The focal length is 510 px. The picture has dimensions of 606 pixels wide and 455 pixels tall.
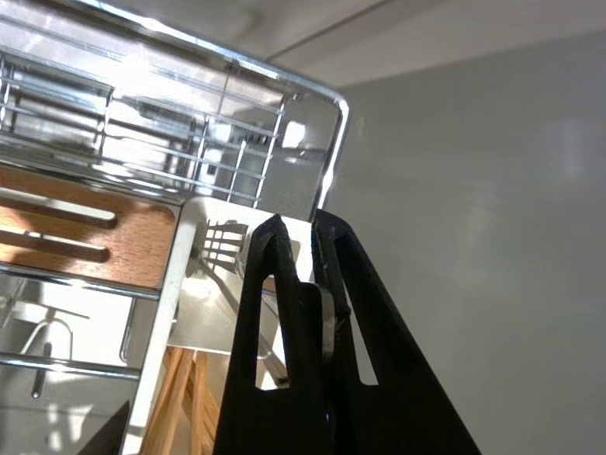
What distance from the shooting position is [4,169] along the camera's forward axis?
9.15 inches

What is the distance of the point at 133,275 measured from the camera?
10.20 inches

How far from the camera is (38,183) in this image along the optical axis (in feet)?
0.78

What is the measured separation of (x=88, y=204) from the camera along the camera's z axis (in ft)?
0.81

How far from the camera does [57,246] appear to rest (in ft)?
0.81
